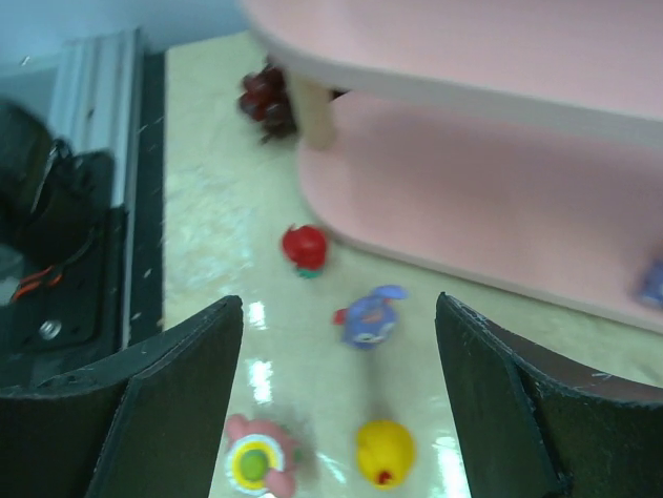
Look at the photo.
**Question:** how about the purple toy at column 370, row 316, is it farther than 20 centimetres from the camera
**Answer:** Yes

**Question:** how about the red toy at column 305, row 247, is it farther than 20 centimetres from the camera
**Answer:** Yes

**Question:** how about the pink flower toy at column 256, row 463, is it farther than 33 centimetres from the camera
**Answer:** No

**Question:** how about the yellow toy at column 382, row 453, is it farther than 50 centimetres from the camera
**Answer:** No

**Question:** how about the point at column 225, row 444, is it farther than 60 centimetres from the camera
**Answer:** No

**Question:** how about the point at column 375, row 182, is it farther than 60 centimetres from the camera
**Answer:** No

